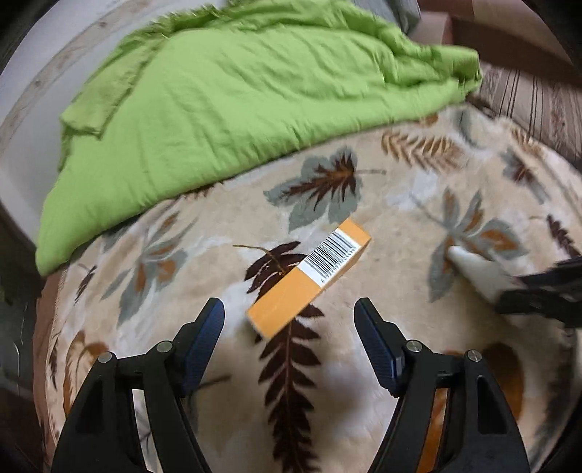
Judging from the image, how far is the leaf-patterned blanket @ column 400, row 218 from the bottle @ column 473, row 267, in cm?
Around 9.3 cm.
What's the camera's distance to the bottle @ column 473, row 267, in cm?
Looks like 15.1 cm.
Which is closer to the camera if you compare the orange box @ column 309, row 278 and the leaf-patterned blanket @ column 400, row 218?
That's the orange box.
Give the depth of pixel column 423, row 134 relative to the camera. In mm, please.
I'd estimate 314 mm.
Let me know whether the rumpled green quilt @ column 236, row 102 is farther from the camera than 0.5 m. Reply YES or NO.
NO.
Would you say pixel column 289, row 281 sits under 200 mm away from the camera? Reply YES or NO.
YES.
